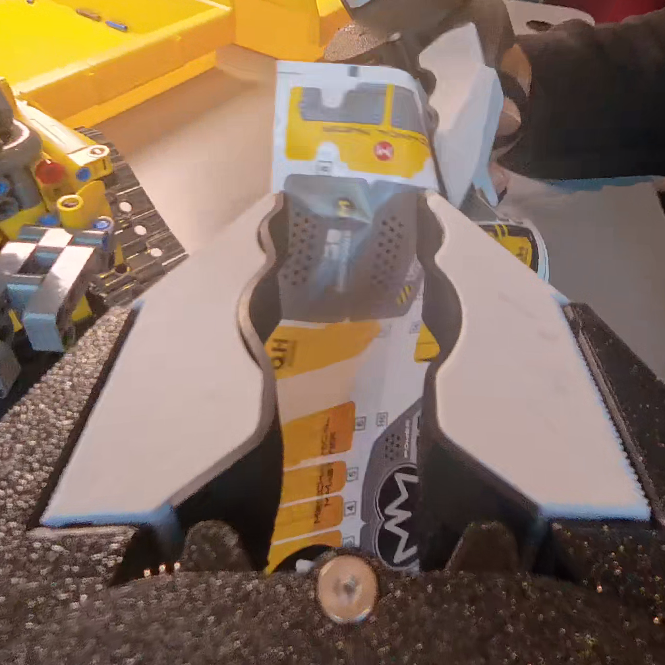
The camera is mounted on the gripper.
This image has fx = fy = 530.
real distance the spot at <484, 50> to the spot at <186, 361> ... 0.163 m
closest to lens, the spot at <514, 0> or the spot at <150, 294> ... The spot at <150, 294>
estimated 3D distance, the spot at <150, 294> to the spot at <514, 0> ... 0.671 m
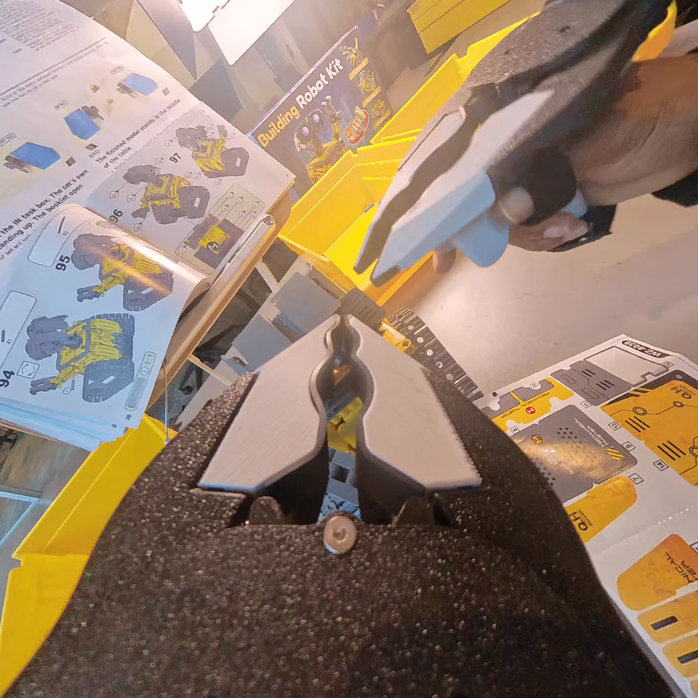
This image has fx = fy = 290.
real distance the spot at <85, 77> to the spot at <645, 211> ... 0.549 m
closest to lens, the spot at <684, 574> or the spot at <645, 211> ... The spot at <684, 574>
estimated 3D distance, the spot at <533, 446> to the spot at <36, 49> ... 0.562 m
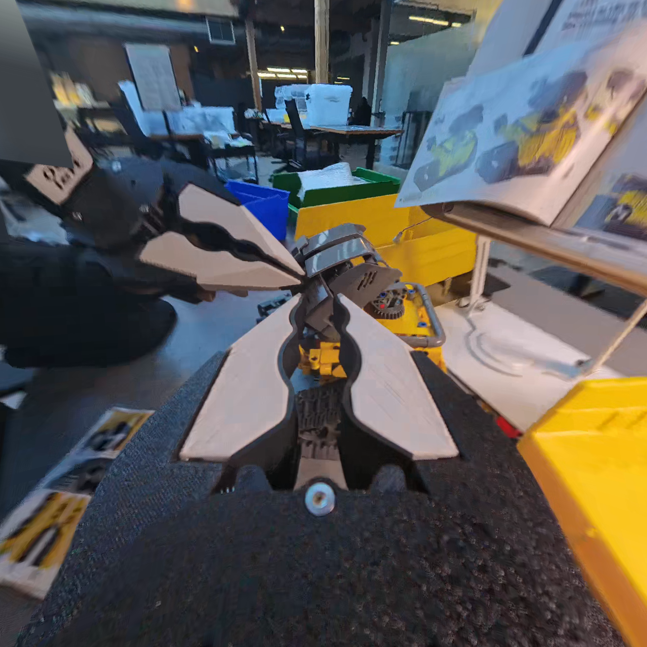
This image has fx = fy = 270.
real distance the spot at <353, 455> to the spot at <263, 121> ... 6.066 m
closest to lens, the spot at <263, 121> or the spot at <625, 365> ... The spot at <625, 365>
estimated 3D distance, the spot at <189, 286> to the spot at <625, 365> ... 0.485 m
